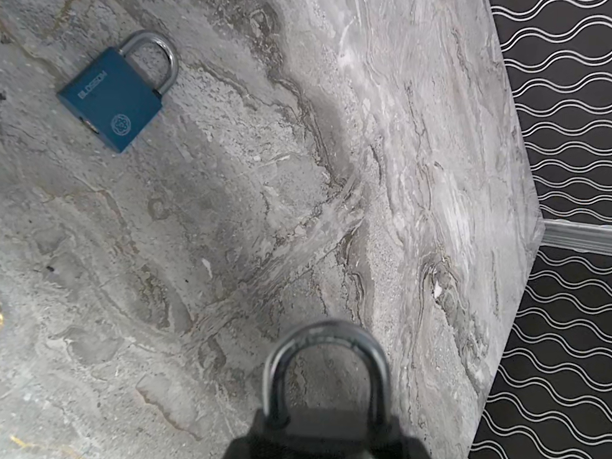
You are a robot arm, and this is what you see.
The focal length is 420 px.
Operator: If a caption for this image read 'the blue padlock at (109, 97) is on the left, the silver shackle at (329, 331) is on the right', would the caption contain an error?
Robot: no
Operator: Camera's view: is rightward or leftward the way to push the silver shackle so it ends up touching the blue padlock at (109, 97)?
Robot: leftward
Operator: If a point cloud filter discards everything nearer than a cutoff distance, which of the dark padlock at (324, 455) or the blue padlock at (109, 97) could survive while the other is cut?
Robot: the blue padlock
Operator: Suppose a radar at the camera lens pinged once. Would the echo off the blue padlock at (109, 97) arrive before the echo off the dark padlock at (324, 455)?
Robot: no
